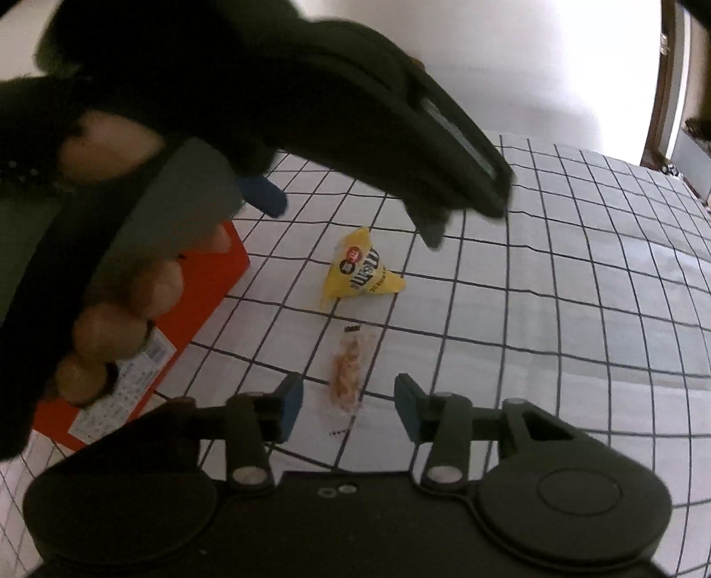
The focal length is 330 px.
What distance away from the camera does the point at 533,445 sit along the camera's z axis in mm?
61

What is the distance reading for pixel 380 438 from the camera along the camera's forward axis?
0.16 metres

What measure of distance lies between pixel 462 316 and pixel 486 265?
51mm

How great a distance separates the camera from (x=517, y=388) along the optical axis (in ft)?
0.54

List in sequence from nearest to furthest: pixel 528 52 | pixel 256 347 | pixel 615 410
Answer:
pixel 615 410
pixel 256 347
pixel 528 52

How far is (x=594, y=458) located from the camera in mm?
51

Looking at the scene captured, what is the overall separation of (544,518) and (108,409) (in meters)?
0.23

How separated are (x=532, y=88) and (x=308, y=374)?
1.03 m

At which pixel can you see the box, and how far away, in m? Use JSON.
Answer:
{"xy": [178, 320], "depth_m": 0.207}

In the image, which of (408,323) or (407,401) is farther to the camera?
(408,323)

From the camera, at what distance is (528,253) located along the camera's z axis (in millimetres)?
226

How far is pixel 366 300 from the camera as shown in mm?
222

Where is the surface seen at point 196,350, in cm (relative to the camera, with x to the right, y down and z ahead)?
(-10.9, 3.4, 21.7)

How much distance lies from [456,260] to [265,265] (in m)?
0.15

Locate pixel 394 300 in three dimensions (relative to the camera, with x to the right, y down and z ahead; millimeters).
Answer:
(30, -2, 218)

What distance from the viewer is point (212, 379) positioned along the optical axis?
0.20 m

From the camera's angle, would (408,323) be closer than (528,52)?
Yes

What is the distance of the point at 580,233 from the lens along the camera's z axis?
0.759 feet

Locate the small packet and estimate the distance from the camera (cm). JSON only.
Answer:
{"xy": [351, 369], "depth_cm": 18.7}
